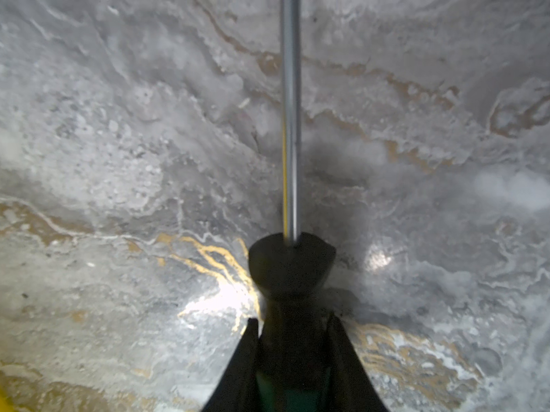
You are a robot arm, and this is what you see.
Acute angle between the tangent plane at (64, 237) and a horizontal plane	0 deg
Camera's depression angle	73 deg
